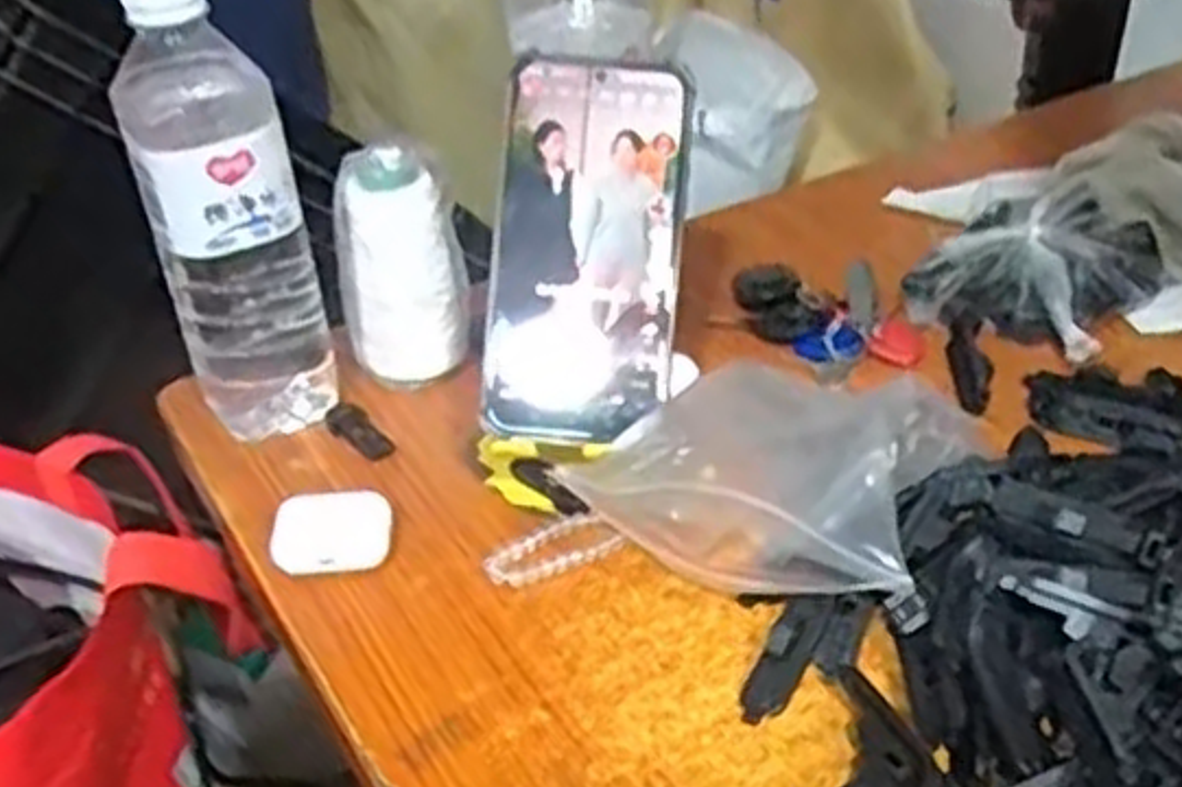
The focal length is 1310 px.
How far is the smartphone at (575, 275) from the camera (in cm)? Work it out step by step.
Edges: (602, 59), (565, 446)
Real size across the view ≈ 16.9 cm
Apparent size = √((602 − 565)² + (446 − 59)²) = 389 px
Distance from the camera = focal length × real size ÷ apparent size = 1310 × 16.9 ÷ 389 = 56.9 cm
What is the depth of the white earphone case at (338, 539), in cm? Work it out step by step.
Edges: (269, 538), (393, 529)
Real size across the view ≈ 5.3 cm
Apparent size = √((393 − 269)² + (538 − 529)²) = 124 px
Distance from the camera = focal length × real size ÷ apparent size = 1310 × 5.3 ÷ 124 = 56.0 cm
